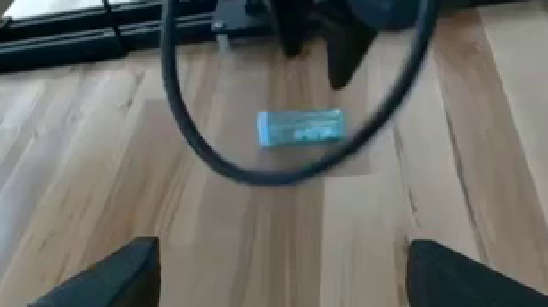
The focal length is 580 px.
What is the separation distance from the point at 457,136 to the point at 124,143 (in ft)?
0.891

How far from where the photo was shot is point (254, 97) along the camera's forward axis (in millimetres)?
508

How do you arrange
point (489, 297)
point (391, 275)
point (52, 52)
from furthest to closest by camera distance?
1. point (52, 52)
2. point (391, 275)
3. point (489, 297)

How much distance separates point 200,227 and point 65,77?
288mm

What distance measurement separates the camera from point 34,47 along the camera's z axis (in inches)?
24.39

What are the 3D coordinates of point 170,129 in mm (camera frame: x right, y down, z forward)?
(-90, -21, 498)

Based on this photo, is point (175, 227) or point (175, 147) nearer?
point (175, 227)

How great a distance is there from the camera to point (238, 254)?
382 millimetres

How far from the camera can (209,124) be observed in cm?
49.2

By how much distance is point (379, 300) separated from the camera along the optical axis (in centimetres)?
33.7

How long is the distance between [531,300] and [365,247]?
11.44 inches

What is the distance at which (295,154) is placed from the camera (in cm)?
44.5

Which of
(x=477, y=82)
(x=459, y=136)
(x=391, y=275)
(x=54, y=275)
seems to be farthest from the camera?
(x=477, y=82)

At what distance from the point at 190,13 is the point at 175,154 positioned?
0.207m

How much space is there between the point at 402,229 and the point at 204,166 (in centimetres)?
16.3

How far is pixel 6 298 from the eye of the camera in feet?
1.275

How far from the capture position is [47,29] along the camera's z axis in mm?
651

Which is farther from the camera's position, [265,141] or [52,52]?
[52,52]

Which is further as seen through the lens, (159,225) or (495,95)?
(495,95)

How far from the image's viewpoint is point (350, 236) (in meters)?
0.376

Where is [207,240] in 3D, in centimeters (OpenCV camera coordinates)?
(-4.6, 6.0, 39.7)

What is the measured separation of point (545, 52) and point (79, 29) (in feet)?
1.539

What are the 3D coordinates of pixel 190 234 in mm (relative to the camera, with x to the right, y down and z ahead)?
(-59, 57, 402)
